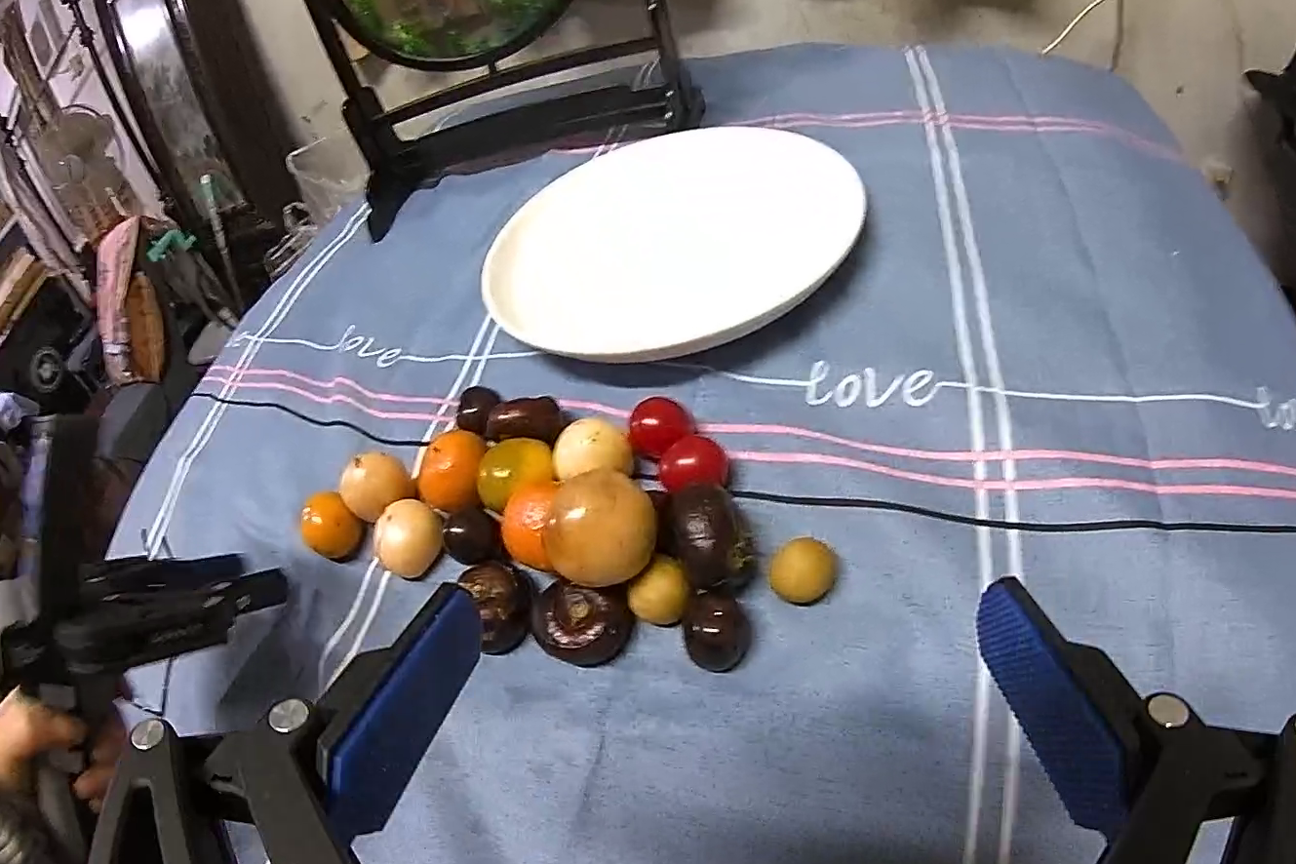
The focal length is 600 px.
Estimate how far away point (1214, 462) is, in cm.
21.5
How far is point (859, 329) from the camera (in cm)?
31.8
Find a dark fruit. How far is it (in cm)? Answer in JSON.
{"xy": [579, 624], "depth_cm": 22.8}
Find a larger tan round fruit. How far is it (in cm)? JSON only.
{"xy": [601, 532], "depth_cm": 21.3}
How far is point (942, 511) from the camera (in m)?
0.243
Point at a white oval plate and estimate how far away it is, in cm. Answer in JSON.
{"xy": [666, 246], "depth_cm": 39.9}
